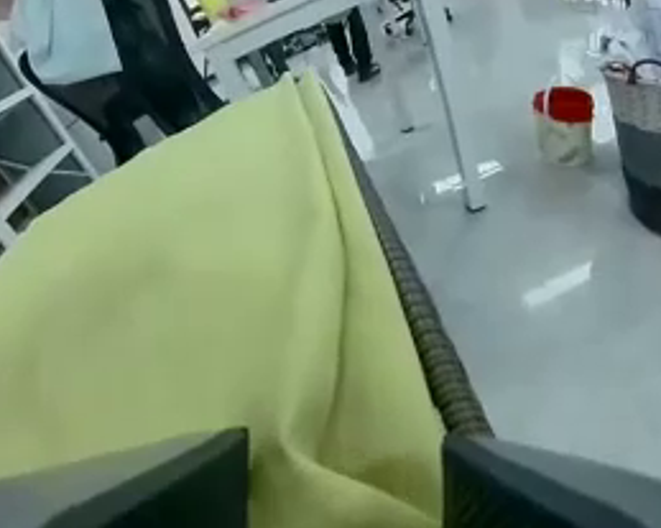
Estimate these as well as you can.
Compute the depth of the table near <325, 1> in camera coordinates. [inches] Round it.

approx. 29 in

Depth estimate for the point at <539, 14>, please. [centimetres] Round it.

approx. 244 cm

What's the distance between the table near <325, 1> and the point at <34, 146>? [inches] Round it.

approx. 93 in

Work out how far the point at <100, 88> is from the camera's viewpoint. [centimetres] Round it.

approx. 105 cm

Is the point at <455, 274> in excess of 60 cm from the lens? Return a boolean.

true

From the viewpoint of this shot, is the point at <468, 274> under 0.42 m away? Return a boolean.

false

